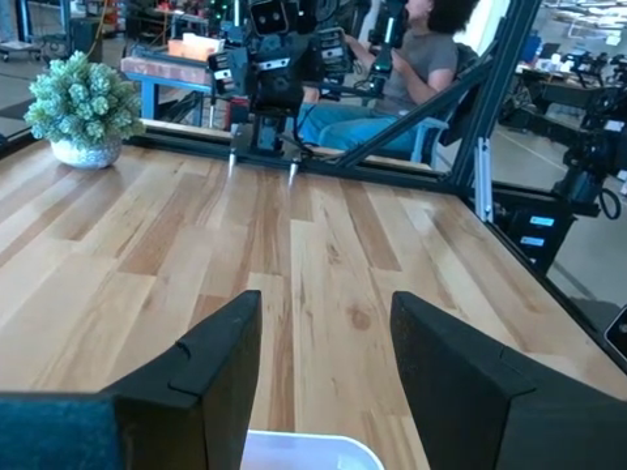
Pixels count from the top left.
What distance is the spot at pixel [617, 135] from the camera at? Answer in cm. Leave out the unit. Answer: 76.7
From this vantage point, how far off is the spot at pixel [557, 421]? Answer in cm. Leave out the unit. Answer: 5.1
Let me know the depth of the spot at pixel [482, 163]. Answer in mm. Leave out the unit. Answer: 757
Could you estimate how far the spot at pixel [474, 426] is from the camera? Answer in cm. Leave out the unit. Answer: 6.9
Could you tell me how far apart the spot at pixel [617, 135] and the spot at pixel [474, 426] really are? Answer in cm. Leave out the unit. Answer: 89.0
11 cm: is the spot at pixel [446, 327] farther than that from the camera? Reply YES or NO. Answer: NO
